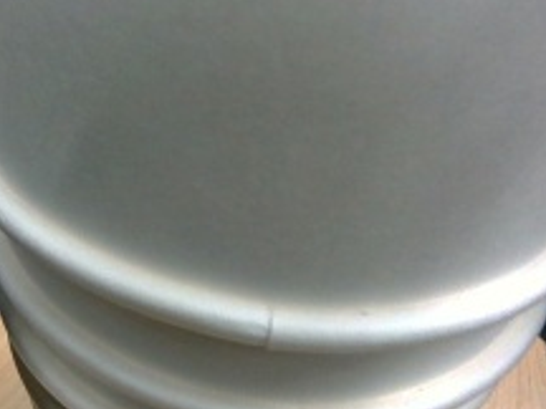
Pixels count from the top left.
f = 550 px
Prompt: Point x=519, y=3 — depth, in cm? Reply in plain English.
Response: Point x=519, y=3 lies at roughly 4.1 cm from the camera.

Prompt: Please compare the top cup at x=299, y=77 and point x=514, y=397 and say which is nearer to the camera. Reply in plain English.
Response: Checking the top cup at x=299, y=77 against point x=514, y=397, the one with less depth is the top cup at x=299, y=77.

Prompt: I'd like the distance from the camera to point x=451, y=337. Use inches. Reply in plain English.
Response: In this image, the depth of point x=451, y=337 is roughly 2.2 in.

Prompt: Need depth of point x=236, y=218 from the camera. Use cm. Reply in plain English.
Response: The distance between the lens and point x=236, y=218 is 4.8 cm.

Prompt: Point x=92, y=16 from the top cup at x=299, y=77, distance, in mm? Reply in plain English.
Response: The real-world distance between point x=92, y=16 and the top cup at x=299, y=77 is approximately 17 mm.

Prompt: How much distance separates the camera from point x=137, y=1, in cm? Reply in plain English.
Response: The estimated depth of point x=137, y=1 from the camera is 4.0 cm.

